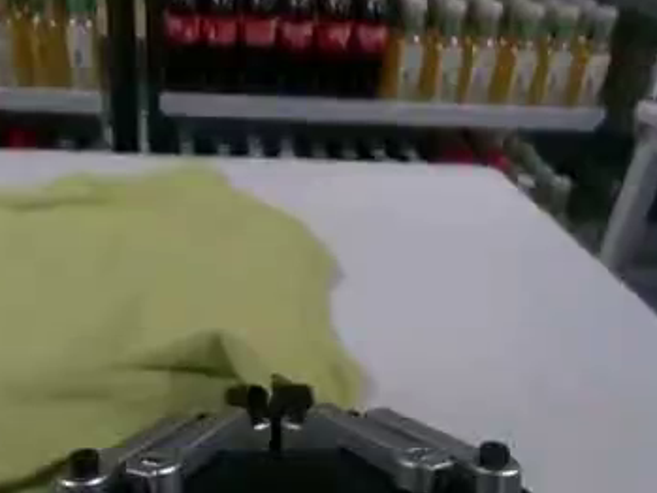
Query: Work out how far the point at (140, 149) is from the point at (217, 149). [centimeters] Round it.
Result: ~26 centimetres.
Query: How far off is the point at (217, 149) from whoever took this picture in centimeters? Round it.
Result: ~135 centimetres.
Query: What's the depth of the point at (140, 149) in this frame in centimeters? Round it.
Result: ~111 centimetres.
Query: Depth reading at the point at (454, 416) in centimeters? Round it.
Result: ~38 centimetres.
